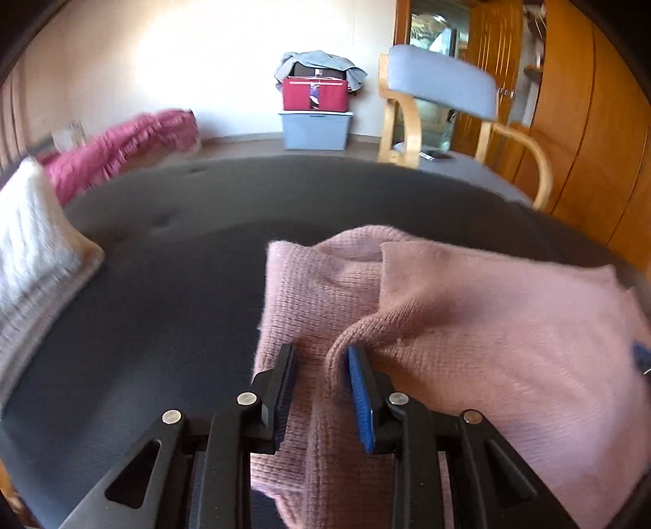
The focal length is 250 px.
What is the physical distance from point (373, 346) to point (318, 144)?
2156mm

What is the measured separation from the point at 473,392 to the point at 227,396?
0.129m

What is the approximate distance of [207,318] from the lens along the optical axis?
15.0cm

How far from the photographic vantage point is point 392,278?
139 millimetres

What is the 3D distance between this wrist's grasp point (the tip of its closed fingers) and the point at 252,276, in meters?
0.079

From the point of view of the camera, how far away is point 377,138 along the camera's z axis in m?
2.168

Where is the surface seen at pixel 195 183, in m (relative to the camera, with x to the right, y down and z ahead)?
(-0.163, -0.132, 0.281)

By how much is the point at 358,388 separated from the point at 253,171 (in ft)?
1.000

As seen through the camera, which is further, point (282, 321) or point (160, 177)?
point (160, 177)

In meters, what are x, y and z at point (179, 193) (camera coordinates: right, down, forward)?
(-0.176, -0.114, 0.264)

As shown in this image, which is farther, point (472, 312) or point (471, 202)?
point (471, 202)

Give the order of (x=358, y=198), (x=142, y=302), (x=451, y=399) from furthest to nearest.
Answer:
(x=358, y=198) > (x=142, y=302) > (x=451, y=399)

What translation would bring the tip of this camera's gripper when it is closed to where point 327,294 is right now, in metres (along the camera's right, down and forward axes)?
(0.004, -0.030, 0.004)

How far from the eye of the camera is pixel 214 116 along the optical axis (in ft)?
6.263

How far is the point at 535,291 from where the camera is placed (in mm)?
133

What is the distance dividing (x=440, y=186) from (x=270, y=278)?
1.015ft

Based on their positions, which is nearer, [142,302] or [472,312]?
[472,312]

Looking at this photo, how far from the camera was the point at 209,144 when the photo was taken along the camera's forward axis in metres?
1.971

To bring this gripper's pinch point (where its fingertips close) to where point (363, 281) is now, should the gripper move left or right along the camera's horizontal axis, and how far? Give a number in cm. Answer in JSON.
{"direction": "right", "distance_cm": 2.5}

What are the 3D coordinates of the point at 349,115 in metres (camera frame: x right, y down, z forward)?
(0.238, -1.362, 1.679)

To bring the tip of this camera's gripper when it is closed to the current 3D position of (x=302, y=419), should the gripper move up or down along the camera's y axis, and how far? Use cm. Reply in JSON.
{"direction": "down", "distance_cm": 2.2}

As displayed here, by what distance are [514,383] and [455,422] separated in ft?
0.248

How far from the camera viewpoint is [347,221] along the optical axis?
0.231 m

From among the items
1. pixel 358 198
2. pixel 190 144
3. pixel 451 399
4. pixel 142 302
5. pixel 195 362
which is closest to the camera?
pixel 451 399

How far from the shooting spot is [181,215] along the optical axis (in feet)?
0.756

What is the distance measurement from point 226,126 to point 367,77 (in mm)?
1441

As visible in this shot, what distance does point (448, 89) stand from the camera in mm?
612
